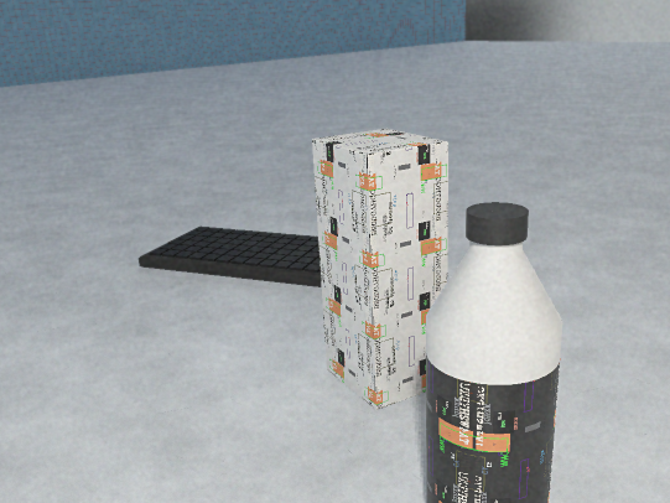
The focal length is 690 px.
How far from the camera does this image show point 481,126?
5.597 ft

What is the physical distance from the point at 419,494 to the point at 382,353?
0.373ft

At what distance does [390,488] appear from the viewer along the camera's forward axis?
431 millimetres

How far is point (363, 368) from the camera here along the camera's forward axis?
1.714 ft

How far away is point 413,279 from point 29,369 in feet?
1.160

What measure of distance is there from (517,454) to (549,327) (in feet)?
0.220

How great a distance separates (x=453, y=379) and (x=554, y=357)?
5.1cm

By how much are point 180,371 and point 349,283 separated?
0.184 meters

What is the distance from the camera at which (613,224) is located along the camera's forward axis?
919mm

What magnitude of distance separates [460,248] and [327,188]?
1.261 ft

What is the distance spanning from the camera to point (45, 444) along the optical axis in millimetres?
503

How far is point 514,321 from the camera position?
32.2 cm

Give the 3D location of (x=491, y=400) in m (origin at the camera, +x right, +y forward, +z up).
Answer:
(0.076, 0.329, -0.072)

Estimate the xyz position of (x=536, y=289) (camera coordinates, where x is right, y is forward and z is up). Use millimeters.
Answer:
(99, 332, -18)

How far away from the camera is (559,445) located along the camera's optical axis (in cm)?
46.3

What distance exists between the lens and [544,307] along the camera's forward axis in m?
0.331

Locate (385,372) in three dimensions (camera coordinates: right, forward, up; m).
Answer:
(0.038, 0.513, -0.090)

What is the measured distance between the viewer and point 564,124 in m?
1.688
